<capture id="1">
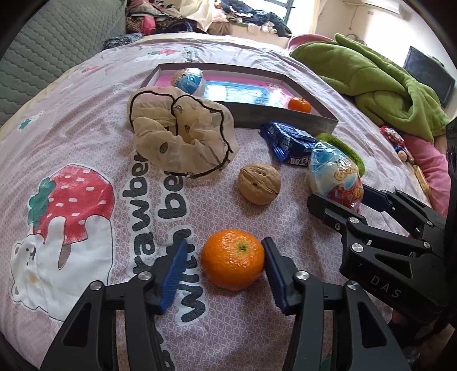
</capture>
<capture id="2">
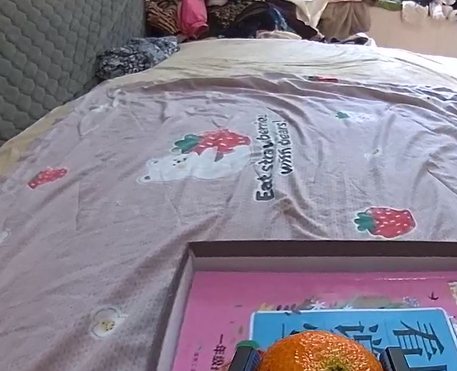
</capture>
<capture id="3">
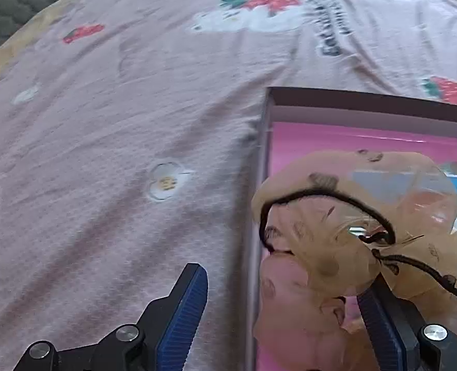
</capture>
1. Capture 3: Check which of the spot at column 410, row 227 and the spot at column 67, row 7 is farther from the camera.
spot at column 67, row 7
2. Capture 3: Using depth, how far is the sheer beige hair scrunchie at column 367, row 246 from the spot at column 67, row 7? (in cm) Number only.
64.5
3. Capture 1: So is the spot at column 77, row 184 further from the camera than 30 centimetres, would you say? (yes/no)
no
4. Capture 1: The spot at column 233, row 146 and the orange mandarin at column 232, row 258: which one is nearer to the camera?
orange mandarin at column 232, row 258
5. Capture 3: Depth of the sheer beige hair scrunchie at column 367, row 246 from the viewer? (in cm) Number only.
8.8
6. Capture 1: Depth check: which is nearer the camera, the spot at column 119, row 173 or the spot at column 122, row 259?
spot at column 122, row 259
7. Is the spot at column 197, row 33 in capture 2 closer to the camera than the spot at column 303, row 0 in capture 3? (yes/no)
no
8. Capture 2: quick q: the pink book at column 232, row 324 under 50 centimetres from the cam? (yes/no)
yes
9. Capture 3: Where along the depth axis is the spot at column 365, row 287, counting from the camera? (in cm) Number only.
9.0
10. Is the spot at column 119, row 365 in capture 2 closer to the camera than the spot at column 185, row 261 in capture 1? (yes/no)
no
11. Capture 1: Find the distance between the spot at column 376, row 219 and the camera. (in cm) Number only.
15.8
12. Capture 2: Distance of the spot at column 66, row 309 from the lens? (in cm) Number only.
30.9
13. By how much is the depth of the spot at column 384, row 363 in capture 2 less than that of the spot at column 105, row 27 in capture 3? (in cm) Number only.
29.9
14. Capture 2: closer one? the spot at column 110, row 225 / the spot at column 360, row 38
spot at column 110, row 225
